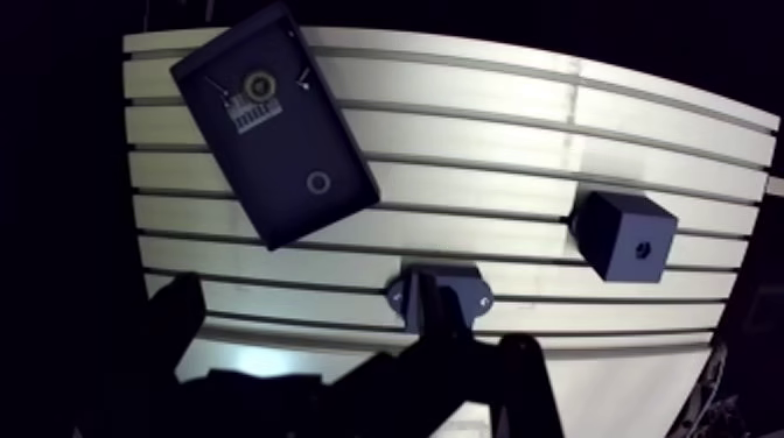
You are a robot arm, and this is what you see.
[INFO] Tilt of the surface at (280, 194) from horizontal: 2°
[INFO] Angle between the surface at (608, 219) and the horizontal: 85°
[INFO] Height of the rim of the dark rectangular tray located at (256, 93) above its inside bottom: 2.4 centimetres
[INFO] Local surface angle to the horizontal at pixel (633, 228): 1°
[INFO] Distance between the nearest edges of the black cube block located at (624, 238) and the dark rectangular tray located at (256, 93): 20.9 centimetres
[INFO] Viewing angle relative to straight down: 21°
